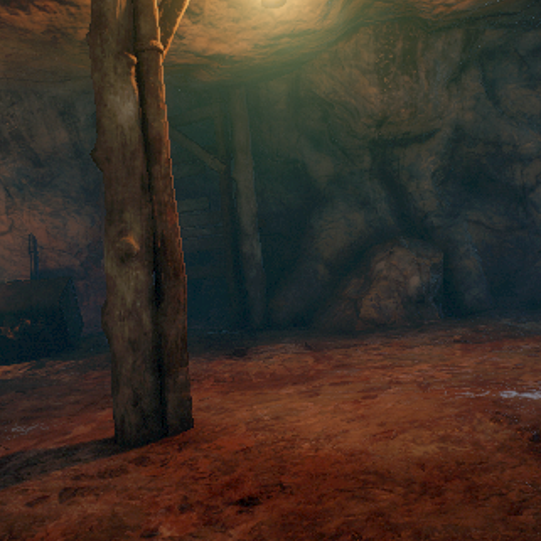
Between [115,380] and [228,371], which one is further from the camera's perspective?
[228,371]

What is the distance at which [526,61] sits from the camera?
952cm

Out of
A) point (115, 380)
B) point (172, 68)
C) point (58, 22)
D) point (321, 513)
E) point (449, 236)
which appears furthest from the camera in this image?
point (449, 236)

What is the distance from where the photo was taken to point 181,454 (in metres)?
3.62

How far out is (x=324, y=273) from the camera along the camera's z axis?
32.3 feet

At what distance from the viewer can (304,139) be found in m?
10.8

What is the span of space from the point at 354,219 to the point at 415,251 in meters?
1.81

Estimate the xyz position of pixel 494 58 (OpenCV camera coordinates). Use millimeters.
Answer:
(4199, -4006, 9738)

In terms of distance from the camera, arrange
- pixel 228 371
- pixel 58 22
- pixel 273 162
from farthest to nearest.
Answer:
pixel 273 162 > pixel 58 22 > pixel 228 371

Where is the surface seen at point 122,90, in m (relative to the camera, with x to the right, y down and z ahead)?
(-1.11, -1.35, 3.87)

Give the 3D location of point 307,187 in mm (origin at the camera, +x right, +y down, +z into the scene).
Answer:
(793, -1822, 11466)

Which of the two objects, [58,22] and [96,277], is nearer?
[58,22]

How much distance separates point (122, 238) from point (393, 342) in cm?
393

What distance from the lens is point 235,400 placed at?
4.84 m

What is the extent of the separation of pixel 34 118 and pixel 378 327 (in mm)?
8366

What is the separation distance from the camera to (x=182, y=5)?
14.3 ft

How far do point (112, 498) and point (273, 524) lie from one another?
97 centimetres

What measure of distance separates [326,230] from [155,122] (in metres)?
6.51

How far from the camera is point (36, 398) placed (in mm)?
5647

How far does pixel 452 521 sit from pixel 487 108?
351 inches

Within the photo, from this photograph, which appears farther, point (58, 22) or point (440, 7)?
point (440, 7)

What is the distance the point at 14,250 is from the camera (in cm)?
1218

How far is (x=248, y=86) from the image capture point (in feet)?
32.5
